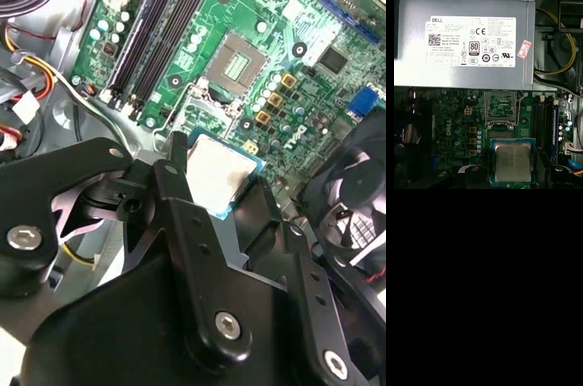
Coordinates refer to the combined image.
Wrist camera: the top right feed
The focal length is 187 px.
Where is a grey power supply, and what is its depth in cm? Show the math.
Position in the image: (458, 42)
Endpoints: (398, 39), (532, 43)
Size in pixels = √((532 - 398)² + (43 - 39)²) = 134 px
Real size ≈ 11.5 cm
Depth = focal length × real size / size in pixels = 187 × 11.5 / 134 = 16.0 cm
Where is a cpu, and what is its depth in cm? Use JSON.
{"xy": [512, 161], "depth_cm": 14.9}
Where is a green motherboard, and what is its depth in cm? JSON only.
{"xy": [453, 126], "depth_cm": 29.9}
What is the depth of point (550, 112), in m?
0.292
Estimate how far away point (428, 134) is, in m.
0.244
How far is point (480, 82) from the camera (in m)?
0.159
